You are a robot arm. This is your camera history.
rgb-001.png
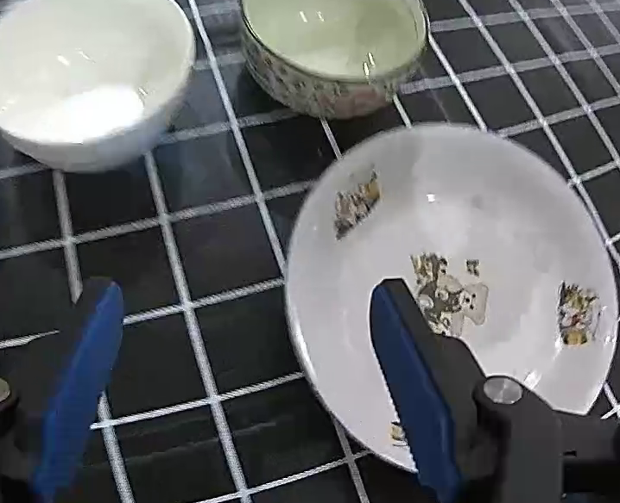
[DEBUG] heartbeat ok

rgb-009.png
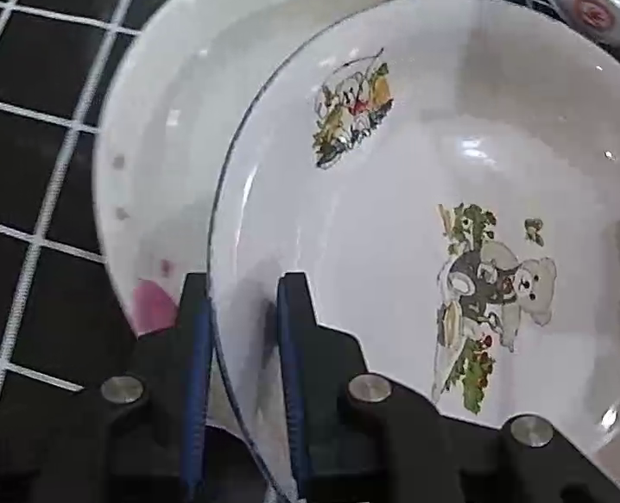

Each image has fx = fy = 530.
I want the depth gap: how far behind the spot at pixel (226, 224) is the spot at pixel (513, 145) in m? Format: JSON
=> {"result_m": 0.053}
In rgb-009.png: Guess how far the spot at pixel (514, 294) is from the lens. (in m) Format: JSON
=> {"result_m": 0.162}
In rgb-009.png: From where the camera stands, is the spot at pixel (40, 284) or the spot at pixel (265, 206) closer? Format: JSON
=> {"result": "spot at pixel (265, 206)"}
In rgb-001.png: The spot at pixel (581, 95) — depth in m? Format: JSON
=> {"result_m": 0.348}
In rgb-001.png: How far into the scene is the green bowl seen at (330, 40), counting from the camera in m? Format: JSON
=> {"result_m": 0.310}
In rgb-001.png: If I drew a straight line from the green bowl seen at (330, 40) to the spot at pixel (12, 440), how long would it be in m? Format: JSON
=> {"result_m": 0.296}
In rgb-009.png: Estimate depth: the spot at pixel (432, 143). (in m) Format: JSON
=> {"result_m": 0.162}
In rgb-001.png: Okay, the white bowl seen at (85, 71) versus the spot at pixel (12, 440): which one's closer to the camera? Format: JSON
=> {"result": "spot at pixel (12, 440)"}
